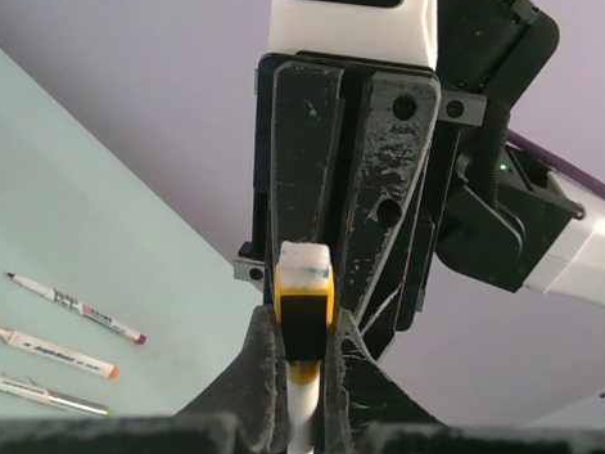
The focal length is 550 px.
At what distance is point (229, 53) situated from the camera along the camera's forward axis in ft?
2.233

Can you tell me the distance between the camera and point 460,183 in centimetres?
25.6

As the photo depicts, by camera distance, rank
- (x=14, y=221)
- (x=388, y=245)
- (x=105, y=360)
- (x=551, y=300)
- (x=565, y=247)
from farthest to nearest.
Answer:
(x=551, y=300) → (x=14, y=221) → (x=105, y=360) → (x=565, y=247) → (x=388, y=245)

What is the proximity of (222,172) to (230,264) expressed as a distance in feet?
0.419

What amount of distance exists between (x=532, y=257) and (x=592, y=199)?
5.2 cm

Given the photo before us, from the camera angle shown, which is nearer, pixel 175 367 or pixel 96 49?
pixel 175 367

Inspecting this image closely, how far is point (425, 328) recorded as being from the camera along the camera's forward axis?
2.521 ft

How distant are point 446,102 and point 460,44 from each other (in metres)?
0.071

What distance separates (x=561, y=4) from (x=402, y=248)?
0.517 metres

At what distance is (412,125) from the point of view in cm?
17.2

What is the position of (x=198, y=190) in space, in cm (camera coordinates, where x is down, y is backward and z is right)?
(-4.8, -75.8, -14.0)

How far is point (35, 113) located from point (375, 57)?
0.578 metres

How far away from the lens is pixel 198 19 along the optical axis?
673 mm

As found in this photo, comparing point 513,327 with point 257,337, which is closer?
point 257,337

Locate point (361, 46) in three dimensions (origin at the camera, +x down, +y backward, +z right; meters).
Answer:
(-0.060, -0.187, 0.020)

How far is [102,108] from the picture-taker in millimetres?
742

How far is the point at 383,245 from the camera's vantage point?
172 millimetres

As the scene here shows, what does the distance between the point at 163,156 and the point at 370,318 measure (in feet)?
1.998

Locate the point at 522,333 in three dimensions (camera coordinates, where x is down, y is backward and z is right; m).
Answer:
(0.146, -0.738, 0.301)

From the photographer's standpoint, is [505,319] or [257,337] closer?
[257,337]

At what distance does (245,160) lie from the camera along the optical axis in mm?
727

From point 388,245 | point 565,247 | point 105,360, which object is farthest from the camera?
point 105,360

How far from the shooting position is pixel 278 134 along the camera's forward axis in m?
0.180
